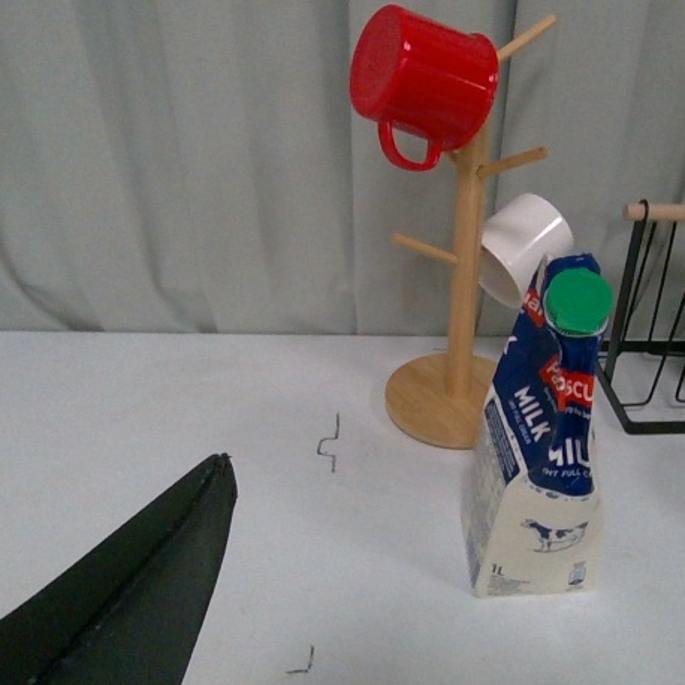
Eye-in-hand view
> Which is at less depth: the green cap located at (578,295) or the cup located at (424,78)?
The green cap.
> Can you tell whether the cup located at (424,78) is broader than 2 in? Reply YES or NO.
YES.
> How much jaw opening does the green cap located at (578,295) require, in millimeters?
30 mm.
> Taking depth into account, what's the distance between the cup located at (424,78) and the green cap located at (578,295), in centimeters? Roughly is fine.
17 cm.
